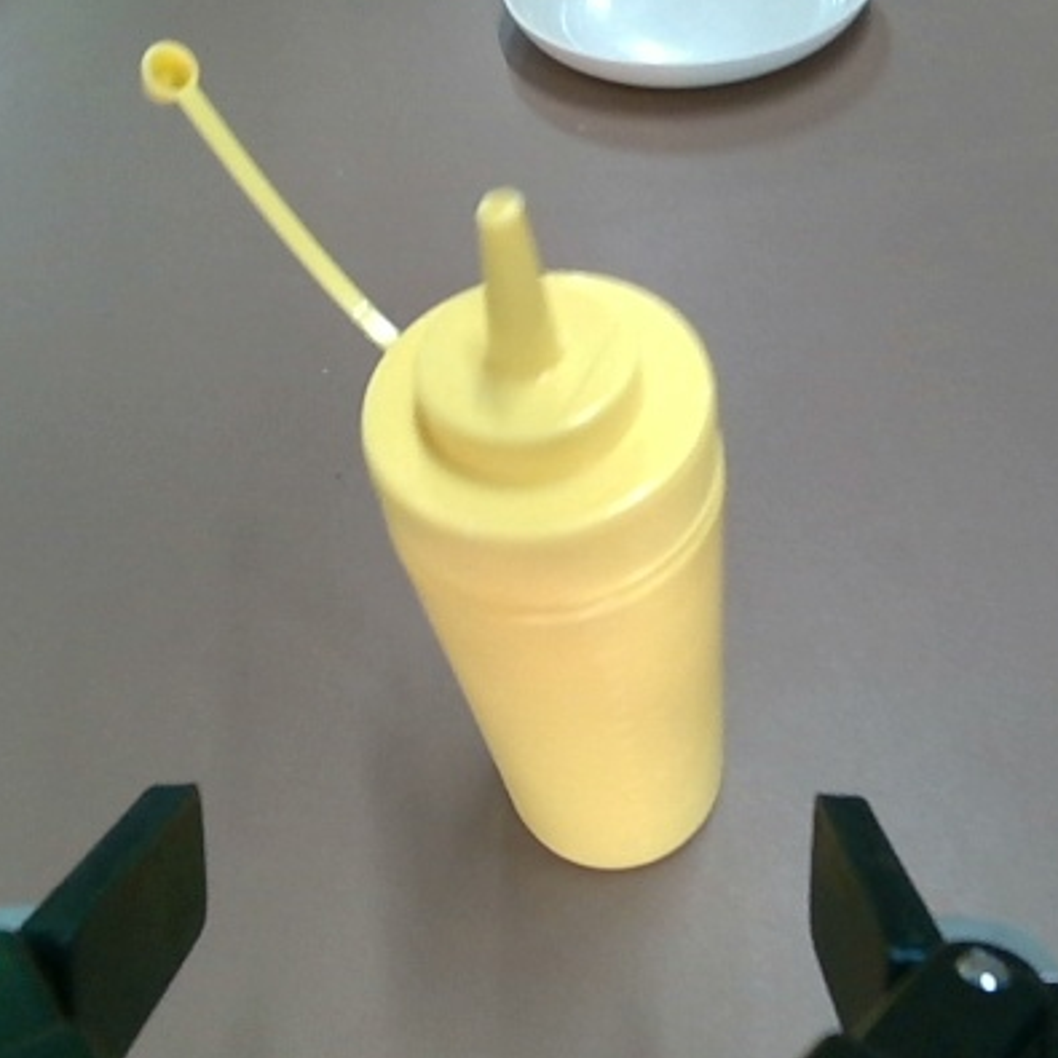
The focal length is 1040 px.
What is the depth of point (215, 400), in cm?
41.0
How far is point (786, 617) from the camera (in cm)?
32.4
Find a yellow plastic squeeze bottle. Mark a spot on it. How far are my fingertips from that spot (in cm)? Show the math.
Where the fingertips would meet: pixel (516, 818), depth ≈ 16.4 cm
Yellow plastic squeeze bottle: pixel (539, 411), depth ≈ 16.3 cm
Forward = object depth − fingertip depth = 16.3 − 16.4 = -0.1 cm
Right of the fingertips ≈ 0.4 cm
Down from the fingertips ≈ -6.4 cm
Distance = √(forward² + right² + down²) = √((-0.1)² + 0.4² + (-6.4)²) = 6.4 cm
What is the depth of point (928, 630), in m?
0.316
